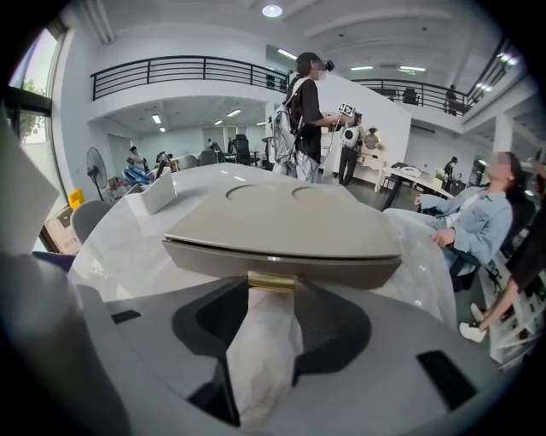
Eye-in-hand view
How far away from the viewer does the small gold handle near (271,282) sit? I need it in m. A rough figure will do. Digits only.
0.1

How far away from the viewer does pixel (232,157) sit? I need it in m. A rough figure will do. Digits only.
3.3

How far away from the viewer does pixel (335,152) sit? I need it in m. A rough figure will do. Digits only.
3.3

How far away from the viewer does pixel (158,222) sit? I need it in m. A rough figure will do. Digits only.
0.2

How far away from the viewer does pixel (272,162) sit? I need it in m. A rough figure will do. Digits only.
3.8

How far away from the viewer does pixel (220,152) sit? I need it in m. A rough figure will do. Digits only.
2.9

Between pixel (324,194) and pixel (261,213), which is further from where the shot was taken?
pixel (324,194)

what is distance between pixel (158,222) and pixel (272,162)
I need it in m. A rough figure will do. Digits only.
4.0

